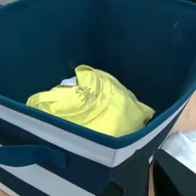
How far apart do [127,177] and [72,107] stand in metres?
0.404

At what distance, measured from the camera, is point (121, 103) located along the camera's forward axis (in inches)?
20.54

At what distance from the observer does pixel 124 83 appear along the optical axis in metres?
0.622

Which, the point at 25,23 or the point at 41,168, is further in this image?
the point at 25,23

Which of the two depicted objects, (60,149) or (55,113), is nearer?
(60,149)

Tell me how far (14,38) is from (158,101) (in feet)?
1.084

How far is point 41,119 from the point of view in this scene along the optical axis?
22.5cm

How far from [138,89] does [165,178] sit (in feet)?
1.762

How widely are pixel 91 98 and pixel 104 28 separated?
177 millimetres

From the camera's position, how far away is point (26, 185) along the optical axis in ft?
1.186

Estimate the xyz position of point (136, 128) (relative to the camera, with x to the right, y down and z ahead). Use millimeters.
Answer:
(79, 62, 523)

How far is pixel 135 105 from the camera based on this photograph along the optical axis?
1.803 ft

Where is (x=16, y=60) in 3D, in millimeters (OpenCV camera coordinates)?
(-133, -60, 449)

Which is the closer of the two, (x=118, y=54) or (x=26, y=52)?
(x=26, y=52)

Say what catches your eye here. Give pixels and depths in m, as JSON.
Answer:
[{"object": "yellow cloth", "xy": [94, 102], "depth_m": 0.496}]

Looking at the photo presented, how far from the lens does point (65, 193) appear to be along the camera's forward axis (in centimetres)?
30.9

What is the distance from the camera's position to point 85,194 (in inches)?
11.06

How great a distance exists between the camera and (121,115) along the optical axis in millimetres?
502
